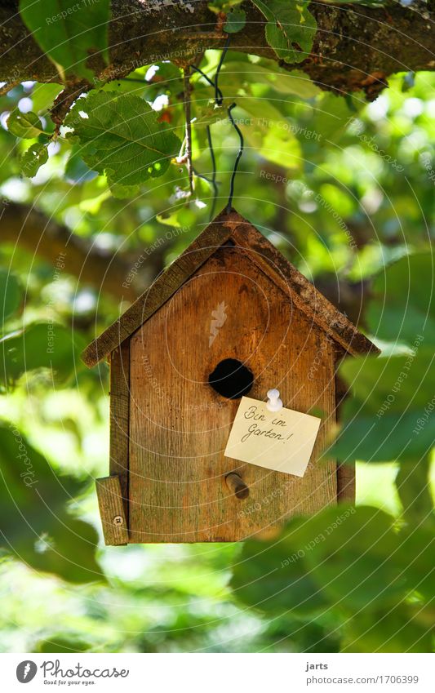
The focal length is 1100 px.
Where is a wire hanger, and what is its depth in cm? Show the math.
Pixel: (209, 134)
Endpoints: (227, 212), (228, 34)
Size in pixels = sqrt((228 - 227)^2 + (212 - 34)^2) = 178 px
Actual size: about 13.7 cm
Depth = focal length * actual size / size in pixels = 1100 * 13.7 / 178 = 84.7 cm
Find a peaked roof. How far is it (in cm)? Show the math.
Pixel: (260, 258)
Endpoints: (84, 351), (314, 287)
Size in pixels = sqrt((314 - 84)^2 + (351 - 287)^2) = 239 px
Actual size: about 16.9 cm
Depth = focal length * actual size / size in pixels = 1100 * 16.9 / 239 = 77.8 cm
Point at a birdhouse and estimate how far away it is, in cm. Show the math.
Pixel: (206, 387)
Endpoints: (176, 541), (264, 237)
Size in pixels = sqrt((264 - 176)^2 + (541 - 237)^2) = 316 px
Actual size: about 22.9 cm
Depth = focal length * actual size / size in pixels = 1100 * 22.9 / 316 = 79.7 cm
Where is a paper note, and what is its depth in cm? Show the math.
Pixel: (272, 437)
Endpoints: (232, 428), (313, 446)
Size in pixels = sqrt((313 - 232)^2 + (446 - 428)^2) = 83 px
Actual size: about 6.1 cm
Depth = focal length * actual size / size in pixels = 1100 * 6.1 / 83 = 80.8 cm
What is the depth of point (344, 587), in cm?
49.1
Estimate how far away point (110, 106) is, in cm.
71.4
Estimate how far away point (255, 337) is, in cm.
79.7
